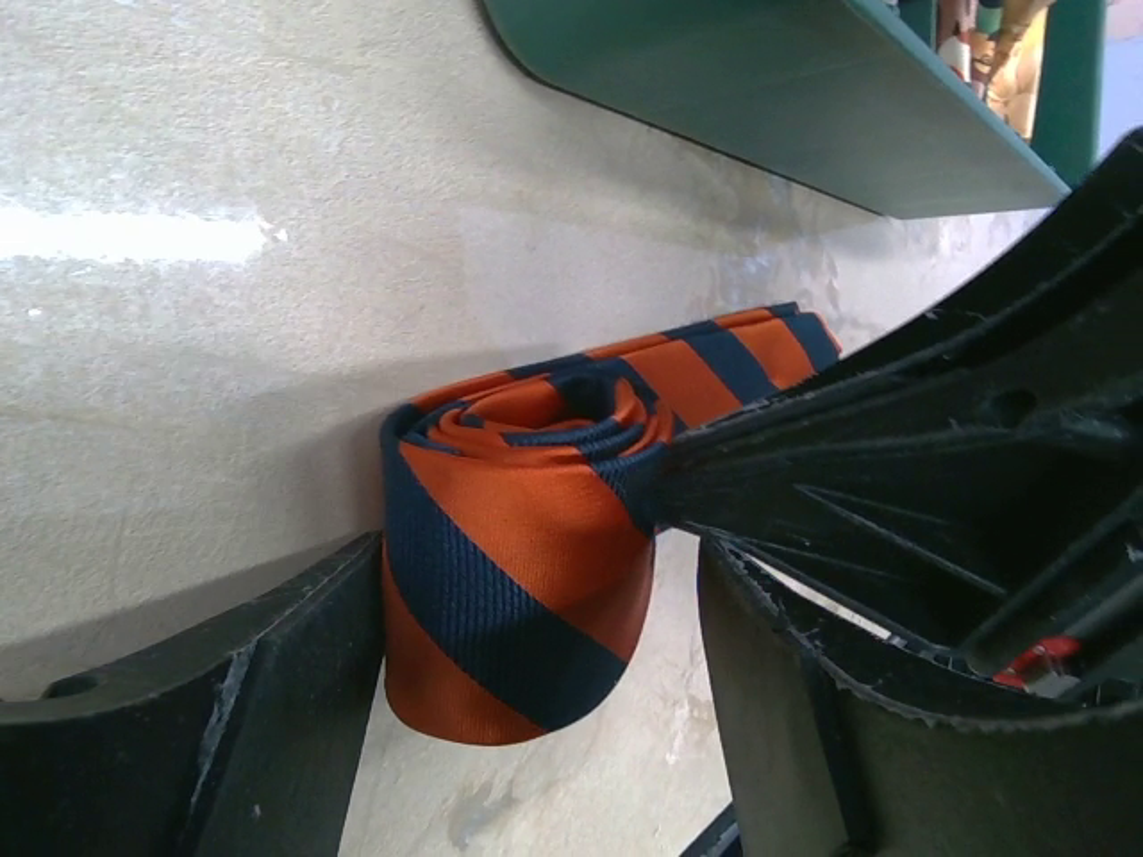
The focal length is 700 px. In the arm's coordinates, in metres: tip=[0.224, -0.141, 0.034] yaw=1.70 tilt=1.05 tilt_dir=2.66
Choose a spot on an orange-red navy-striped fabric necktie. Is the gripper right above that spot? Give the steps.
Orange-red navy-striped fabric necktie: at (522, 468)
Spot straight below the gripper: (544, 549)
Error right in the picture ≈ -0.022 m
Error up in the picture ≈ 0.020 m
Picture right, in the arm's axes = (cos(yaw), sin(yaw)) = (cos(1.70), sin(1.70)) = (-0.129, 0.992)
Picture up, in the arm's axes = (-sin(yaw), cos(yaw)) = (-0.992, -0.129)
Move = error right · picture right + error up · picture up = -0.022 · (-0.129, 0.992) + 0.020 · (-0.992, -0.129) = (-0.017, -0.024) m
Goal = tip + move = (0.224, -0.141) + (-0.017, -0.024) = (0.207, -0.165) m
Length of the move = √((-0.017)² + (-0.024)²) = 0.029 m
Lined up (within 0.02 m)? 0.029 ≥ 0.02, so no
